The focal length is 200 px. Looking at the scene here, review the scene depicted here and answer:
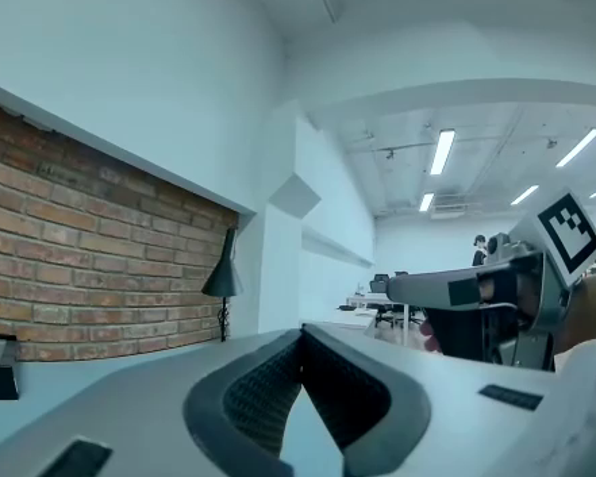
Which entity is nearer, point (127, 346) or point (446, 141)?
point (127, 346)

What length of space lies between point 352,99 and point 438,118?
6.981 ft

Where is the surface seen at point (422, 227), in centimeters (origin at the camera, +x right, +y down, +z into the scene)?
(345.6, -27.4, 512.5)

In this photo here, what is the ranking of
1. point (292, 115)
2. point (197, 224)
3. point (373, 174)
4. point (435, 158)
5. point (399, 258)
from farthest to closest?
point (399, 258) → point (373, 174) → point (435, 158) → point (292, 115) → point (197, 224)

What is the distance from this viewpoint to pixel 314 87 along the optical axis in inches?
46.11

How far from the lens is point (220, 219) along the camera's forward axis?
98.6 centimetres

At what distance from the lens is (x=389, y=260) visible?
5.30 m

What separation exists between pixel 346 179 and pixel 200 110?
258.0cm

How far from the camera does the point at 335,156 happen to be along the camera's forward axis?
99.42 inches

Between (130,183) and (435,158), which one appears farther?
(435,158)

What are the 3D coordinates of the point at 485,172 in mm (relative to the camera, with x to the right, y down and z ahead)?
(4200, -1435, 3420)

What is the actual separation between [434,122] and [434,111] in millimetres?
215

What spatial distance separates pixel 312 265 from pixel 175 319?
4.914ft

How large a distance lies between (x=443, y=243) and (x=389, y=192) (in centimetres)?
218.6

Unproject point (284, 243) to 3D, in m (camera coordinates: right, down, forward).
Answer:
(-0.078, 0.031, 1.171)

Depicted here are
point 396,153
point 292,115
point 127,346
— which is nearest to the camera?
point 127,346

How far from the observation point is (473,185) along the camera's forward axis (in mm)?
4027

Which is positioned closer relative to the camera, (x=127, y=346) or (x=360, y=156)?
(x=127, y=346)

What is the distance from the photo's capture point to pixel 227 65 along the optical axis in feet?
2.65

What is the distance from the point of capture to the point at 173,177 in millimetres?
651

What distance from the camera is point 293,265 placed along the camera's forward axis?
126.0cm

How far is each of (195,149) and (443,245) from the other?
6.02 m

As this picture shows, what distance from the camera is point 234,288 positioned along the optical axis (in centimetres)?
64.6
